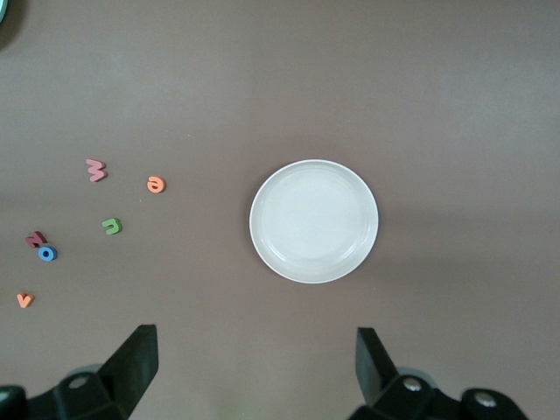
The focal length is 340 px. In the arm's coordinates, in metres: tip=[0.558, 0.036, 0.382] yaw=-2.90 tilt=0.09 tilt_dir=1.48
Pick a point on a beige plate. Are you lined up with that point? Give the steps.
Beige plate: pixel (313, 220)
Spot straight below the gripper: (279, 202)
Gap right in the image ≈ 0.053 m
Gap up in the image ≈ -0.031 m
Image right, in the arm's axes = (cos(yaw), sin(yaw)) = (cos(-2.90), sin(-2.90)) = (-0.971, -0.239)
Image up, in the arm's axes = (-sin(yaw), cos(yaw)) = (0.239, -0.971)
Move = gap right · image right + gap up · image up = 0.053 · (-0.971, -0.239) + (-0.031) · (0.239, -0.971) = (-0.059, 0.017) m
New position = tip + move = (0.558, 0.036) + (-0.059, 0.017) = (0.499, 0.053) m
Distance to move = √((-0.059)² + 0.017²) = 0.061 m
Lined up (within 0.02 m)? 0.061 ≥ 0.02, so no
